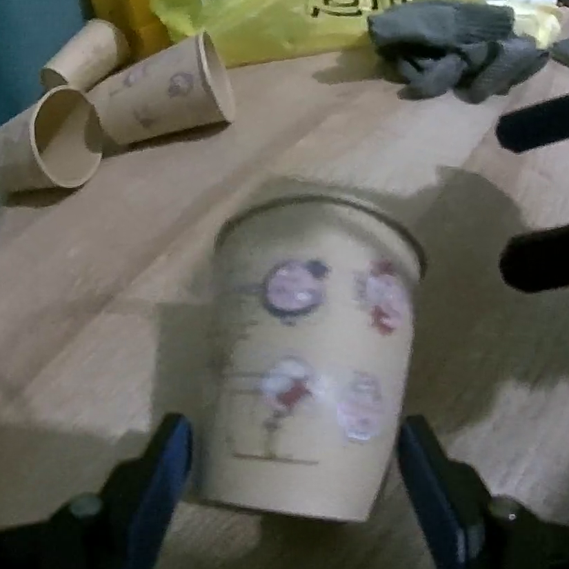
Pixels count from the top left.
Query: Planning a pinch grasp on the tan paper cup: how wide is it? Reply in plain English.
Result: About 5.5 centimeters across.
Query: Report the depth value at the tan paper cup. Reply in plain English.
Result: 9.9 centimeters from the camera.
